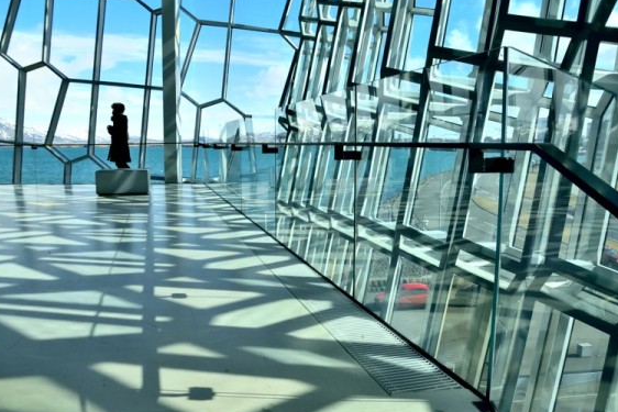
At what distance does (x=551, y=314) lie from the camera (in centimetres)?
215

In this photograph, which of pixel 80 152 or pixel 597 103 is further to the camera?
pixel 80 152

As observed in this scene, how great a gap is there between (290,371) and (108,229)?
4822 millimetres

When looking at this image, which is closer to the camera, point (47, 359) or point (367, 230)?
point (47, 359)

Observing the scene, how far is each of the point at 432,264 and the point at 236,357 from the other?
3.31 ft

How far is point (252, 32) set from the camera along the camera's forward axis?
17.2 meters

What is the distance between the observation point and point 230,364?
9.05 feet

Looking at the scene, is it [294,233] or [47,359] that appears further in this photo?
[294,233]

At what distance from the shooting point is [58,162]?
14.8 metres

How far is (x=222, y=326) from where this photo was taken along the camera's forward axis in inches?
131

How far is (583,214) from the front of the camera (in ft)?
7.33

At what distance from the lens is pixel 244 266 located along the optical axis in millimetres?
4901

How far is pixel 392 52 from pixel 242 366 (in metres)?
7.77

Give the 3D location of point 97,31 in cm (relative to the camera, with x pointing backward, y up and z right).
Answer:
(-1539, 434, -525)

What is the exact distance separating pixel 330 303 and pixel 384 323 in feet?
1.62

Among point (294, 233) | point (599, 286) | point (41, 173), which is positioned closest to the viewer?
point (599, 286)

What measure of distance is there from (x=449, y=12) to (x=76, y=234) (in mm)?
5251

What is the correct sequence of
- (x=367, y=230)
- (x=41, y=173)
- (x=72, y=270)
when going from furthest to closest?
(x=41, y=173) > (x=72, y=270) > (x=367, y=230)

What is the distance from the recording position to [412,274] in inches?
124

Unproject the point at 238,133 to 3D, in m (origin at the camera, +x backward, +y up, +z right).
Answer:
(-8.68, 1.01, -0.99)

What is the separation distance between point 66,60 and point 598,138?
6274 centimetres

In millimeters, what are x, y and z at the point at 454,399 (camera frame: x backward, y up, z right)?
(-2381, -737, 555)

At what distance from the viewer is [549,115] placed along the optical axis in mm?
2457
